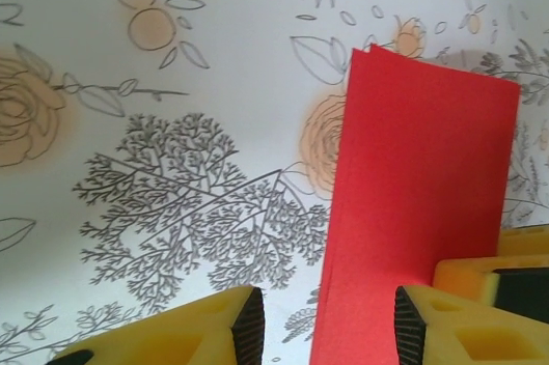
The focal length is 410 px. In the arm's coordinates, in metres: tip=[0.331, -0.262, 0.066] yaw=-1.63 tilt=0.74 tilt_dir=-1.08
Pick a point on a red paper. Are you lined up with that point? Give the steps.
Red paper: pixel (426, 146)
Where the gripper would land, going straight down: (235, 249)
Offset right in the image ≈ 0.087 m
Offset up in the image ≈ 0.029 m
Image right, in the arm's axes = (cos(yaw), sin(yaw)) = (cos(-1.63), sin(-1.63)) = (-0.059, -0.998)
Image up, in the arm's axes = (-sin(yaw), cos(yaw)) = (0.998, -0.059)
Move = offset right × image right + offset up × image up = 0.087 × (-0.059, -0.998) + 0.029 × (0.998, -0.059) = (0.024, -0.089) m
Target = tip + move = (0.331, -0.262) + (0.024, -0.089) = (0.355, -0.351) m
Distance to move = √(0.024² + (-0.089)²) = 0.092 m
Lined up (within 0.02 m)? 0.092 ≥ 0.02, so no
